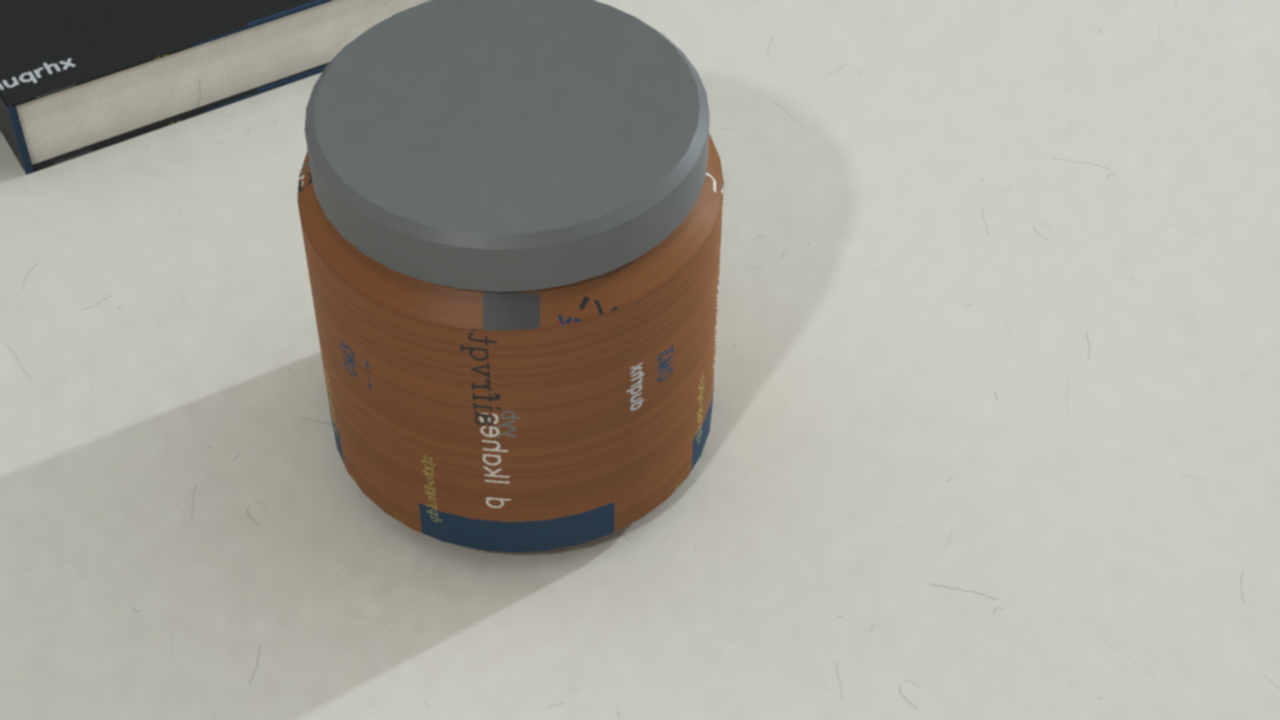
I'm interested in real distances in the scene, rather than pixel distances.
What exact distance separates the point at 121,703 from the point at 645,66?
6.69 inches

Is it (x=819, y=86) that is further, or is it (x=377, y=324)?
(x=819, y=86)

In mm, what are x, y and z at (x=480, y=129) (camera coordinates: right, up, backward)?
(-31, 45, -392)

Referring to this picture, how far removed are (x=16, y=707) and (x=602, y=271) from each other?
6.02 inches

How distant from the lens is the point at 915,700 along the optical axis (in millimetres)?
414

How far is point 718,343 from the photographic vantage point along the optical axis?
1.589 ft

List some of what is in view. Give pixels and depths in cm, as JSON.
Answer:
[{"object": "jar", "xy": [514, 267], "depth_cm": 37.5}]

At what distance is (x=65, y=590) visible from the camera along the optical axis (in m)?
0.431

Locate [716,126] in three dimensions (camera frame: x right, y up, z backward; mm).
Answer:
(21, 63, -541)

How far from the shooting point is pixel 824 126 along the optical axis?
0.541m

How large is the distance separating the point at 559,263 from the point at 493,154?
0.028 meters

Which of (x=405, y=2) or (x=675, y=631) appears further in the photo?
(x=405, y=2)

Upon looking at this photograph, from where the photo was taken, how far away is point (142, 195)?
1.706 feet

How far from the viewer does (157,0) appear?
1.770 ft

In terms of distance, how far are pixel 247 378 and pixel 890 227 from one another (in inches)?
6.59

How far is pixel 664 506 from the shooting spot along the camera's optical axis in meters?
0.449

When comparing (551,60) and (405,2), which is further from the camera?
(405,2)

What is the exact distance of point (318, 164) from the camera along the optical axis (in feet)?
1.270
